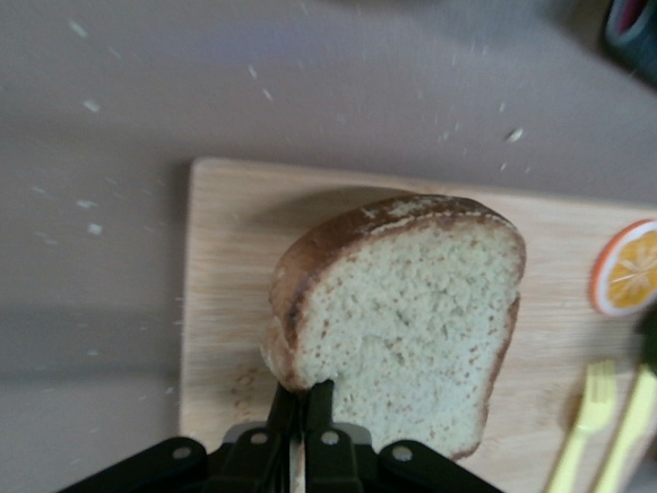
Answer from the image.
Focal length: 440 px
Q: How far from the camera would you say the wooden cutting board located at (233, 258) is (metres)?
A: 0.172 metres
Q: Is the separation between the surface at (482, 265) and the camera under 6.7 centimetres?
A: No
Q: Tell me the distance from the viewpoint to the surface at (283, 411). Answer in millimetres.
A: 135 millimetres
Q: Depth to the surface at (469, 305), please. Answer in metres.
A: 0.161 metres
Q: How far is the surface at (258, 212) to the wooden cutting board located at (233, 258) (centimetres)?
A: 2.1 centimetres
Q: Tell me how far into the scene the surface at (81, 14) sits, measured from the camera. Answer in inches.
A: 5.5 inches
